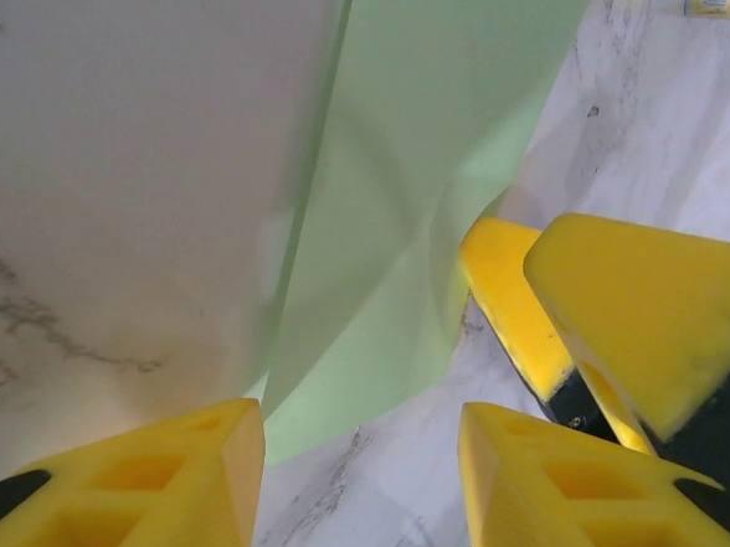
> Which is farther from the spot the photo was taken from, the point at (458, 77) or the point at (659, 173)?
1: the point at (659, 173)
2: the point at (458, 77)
1
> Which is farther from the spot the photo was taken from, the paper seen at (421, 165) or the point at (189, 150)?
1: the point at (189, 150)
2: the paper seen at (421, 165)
2
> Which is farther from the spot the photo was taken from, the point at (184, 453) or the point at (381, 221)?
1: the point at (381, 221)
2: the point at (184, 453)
1
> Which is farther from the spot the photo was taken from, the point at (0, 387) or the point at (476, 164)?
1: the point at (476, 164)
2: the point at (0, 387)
1
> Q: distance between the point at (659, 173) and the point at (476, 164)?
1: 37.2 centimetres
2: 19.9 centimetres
1
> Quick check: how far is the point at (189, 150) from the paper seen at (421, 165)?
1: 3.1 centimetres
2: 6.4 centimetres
2
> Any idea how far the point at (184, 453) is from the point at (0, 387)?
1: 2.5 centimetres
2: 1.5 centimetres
1
